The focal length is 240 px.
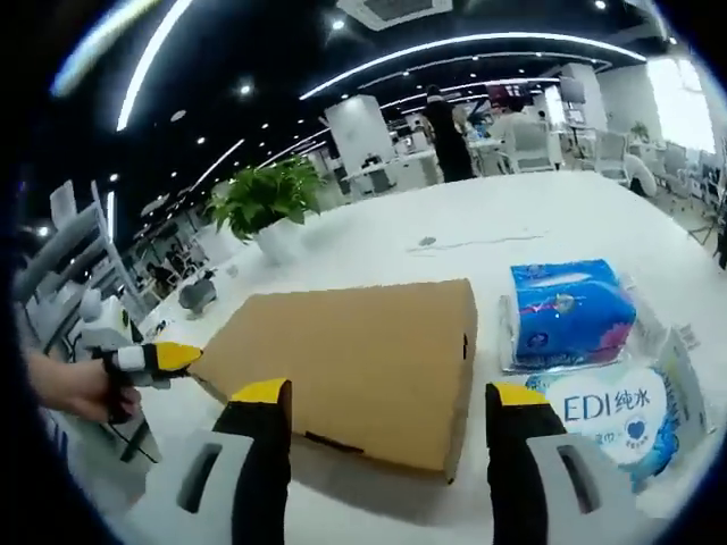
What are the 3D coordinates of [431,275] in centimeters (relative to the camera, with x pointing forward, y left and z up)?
(38.9, -8.1, 0.4)

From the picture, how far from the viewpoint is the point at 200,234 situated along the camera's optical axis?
107.4 centimetres

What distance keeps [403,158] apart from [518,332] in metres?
3.27

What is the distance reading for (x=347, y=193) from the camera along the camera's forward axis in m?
4.92

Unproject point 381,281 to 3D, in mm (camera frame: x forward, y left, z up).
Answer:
(424, 2, -6)

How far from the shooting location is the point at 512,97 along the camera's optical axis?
2.03 meters

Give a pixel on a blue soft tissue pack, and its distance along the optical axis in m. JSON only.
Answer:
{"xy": [567, 312], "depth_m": 0.165}

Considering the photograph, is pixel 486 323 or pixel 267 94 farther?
pixel 267 94

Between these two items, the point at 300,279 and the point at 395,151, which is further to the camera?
the point at 395,151

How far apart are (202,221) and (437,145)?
20.913ft

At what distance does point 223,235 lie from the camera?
1.10 metres

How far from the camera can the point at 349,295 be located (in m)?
0.23

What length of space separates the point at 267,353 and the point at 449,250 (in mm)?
361

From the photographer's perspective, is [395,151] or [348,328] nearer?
[348,328]

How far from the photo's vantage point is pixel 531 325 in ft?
0.58

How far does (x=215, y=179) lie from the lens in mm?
4946

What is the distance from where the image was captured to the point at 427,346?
0.15 m

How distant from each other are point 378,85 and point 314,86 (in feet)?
5.97
